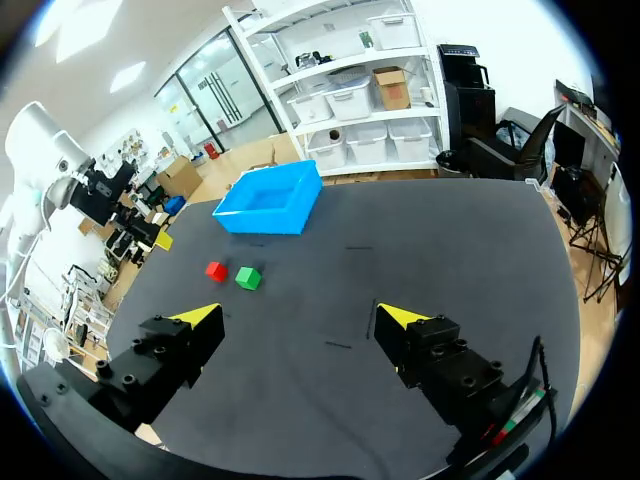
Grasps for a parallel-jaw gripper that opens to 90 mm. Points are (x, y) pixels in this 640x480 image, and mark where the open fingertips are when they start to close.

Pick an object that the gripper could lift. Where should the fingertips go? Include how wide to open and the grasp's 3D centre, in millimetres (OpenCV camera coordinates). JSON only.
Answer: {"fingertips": [[211, 283], [227, 263]], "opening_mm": 56, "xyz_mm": [-189, 86, 419]}

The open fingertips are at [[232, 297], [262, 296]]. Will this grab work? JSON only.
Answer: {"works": false, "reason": "misses"}

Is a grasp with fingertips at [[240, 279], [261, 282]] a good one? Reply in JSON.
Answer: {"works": true}

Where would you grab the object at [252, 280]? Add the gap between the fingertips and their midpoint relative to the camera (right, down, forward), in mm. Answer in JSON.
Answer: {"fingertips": [[248, 298], [259, 265]], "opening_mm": 69, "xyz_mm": [-97, 87, 368]}

